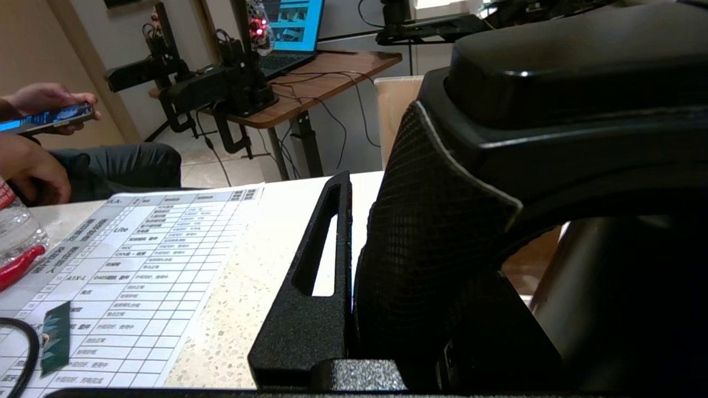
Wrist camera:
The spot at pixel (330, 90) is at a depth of 87.7 centimetres.
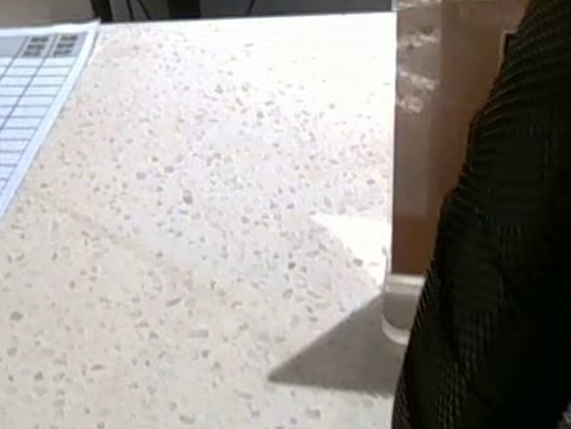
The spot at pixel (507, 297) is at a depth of 9.8 centimetres.
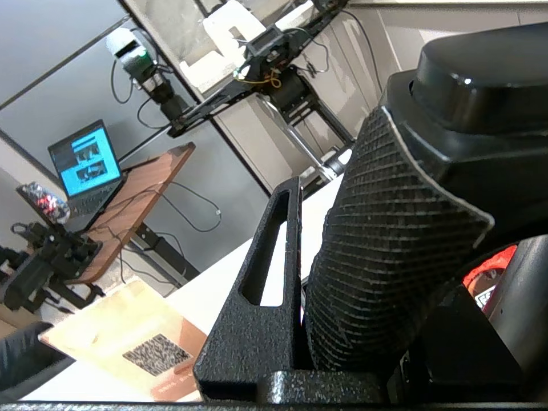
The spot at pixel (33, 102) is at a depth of 133.7 centimetres.
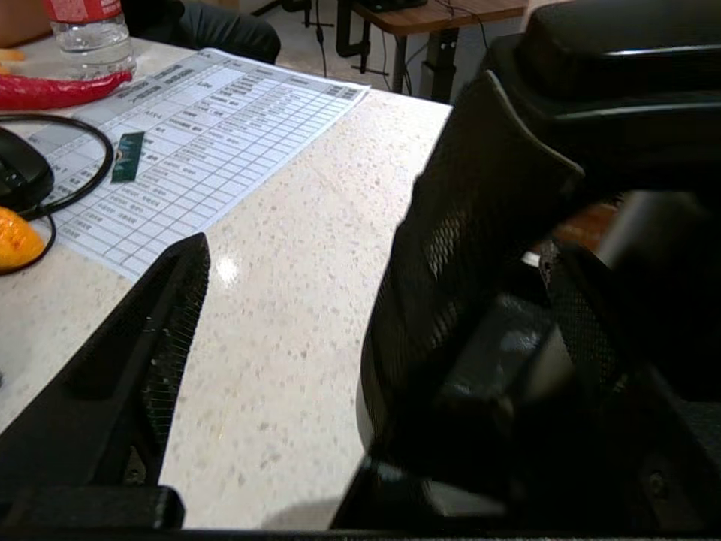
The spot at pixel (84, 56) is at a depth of 42.6 centimetres.
